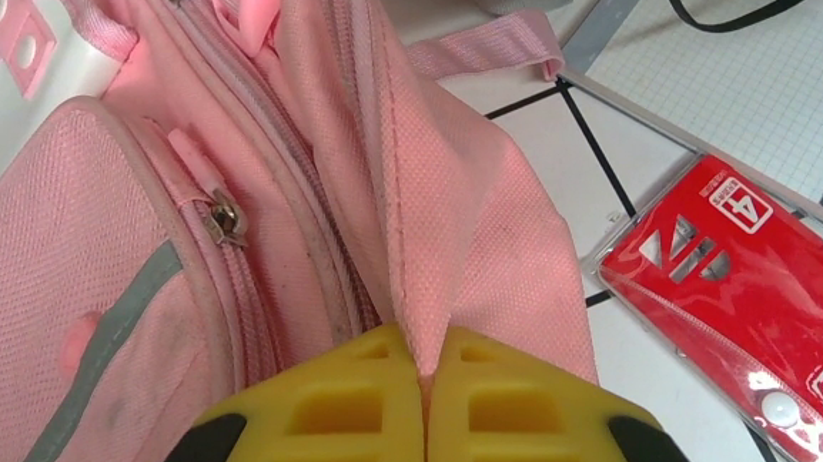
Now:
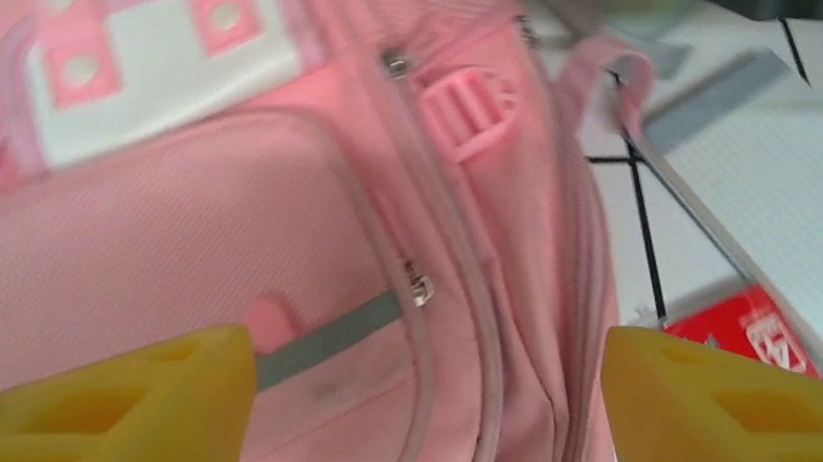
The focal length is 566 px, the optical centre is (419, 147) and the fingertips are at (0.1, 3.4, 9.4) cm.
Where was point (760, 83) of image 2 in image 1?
out of view
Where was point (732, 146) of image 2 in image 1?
[642, 40]
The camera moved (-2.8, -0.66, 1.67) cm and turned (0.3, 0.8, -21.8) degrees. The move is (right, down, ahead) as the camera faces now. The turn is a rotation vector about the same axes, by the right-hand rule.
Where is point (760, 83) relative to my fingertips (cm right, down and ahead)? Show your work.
In image 1: out of view, so can't triangulate
Estimated depth ≈ 27.4 cm
Right of the camera ≈ 16.7 cm
Down from the camera ≈ -3.1 cm
From the fingertips = (right, down, depth) − fingertips = (16.7, -3.1, 27.4) − (0.1, 3.4, 9.4) = (16.6, -6.5, 18.0) cm
Would the fingertips close on that exact spot? no
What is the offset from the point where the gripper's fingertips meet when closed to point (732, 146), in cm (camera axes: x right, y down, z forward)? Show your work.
In image 1: (642, 40)
Lens distortion: small
Corrected for the turn = (642, 40) rotated by (-0.3, -0.8, 21.8) degrees = (656, 132)
Disparity in x = 656 − 732 = -76 px
Pixels from centre = 656 − 419 = 237 px
Depth = (focal length × move right − pixels from centre × move ahead) / disparity = (566 × (-2.8) − 237 × 1.67) / (-76) = (-1584.8 − 395.79) / (-76) = -1980.59 / (-76) = 26.1 cm
Right of the camera ≈ 14.6 cm
Down from the camera ≈ -0.1 cm
From the fingertips = (right, down, depth) − fingertips = (14.6, -0.1, 26.1) − (0.1, 3.4, 9.4) = (14.5, -3.5, 16.7) cm
Would the fingertips close on that exact spot? no
